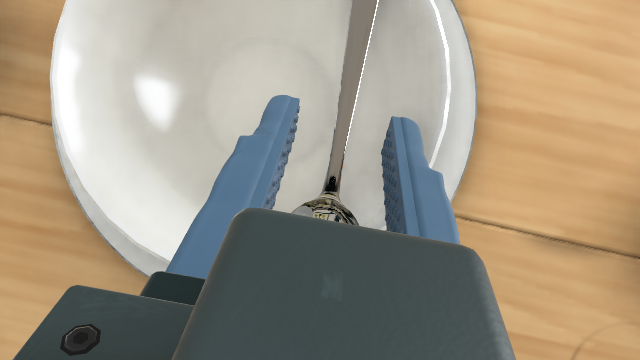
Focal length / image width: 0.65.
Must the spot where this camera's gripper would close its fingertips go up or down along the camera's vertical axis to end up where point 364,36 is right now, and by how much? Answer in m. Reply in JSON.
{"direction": "up", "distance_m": 0.036}

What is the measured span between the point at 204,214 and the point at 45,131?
20.2 cm

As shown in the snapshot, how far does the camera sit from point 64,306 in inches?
2.36

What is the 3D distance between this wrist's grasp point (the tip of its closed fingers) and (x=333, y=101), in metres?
0.071

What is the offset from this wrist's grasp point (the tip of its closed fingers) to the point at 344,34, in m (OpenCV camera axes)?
(0.004, -0.055, 0.053)

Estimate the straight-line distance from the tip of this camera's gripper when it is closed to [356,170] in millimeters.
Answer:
53

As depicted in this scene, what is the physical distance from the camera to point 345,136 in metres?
0.162

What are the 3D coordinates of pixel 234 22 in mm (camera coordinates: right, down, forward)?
(-46, -85, 227)

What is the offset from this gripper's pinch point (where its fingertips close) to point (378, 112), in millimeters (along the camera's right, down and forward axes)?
(21, -13, 49)

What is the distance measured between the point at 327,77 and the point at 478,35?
0.305ft

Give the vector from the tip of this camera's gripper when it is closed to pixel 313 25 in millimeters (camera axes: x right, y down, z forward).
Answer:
(-12, -61, 58)

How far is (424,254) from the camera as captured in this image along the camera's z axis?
49mm

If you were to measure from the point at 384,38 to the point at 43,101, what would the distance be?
0.648 feet

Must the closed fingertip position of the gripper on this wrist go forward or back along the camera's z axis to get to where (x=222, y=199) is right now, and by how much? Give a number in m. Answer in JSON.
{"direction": "back", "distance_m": 0.065}

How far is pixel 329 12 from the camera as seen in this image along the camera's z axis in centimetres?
21.8

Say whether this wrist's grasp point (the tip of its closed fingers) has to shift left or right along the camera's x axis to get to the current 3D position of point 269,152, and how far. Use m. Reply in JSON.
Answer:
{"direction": "left", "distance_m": 0.024}

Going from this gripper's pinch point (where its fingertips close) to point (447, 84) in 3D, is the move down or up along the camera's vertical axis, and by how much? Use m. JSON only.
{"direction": "up", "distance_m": 0.019}

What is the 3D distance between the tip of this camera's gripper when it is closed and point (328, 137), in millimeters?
67

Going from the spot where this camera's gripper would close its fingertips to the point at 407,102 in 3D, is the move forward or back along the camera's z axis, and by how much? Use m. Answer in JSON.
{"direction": "forward", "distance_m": 0.033}

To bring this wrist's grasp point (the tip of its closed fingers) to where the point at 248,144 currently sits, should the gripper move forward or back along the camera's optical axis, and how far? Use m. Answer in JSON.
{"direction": "back", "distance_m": 0.042}
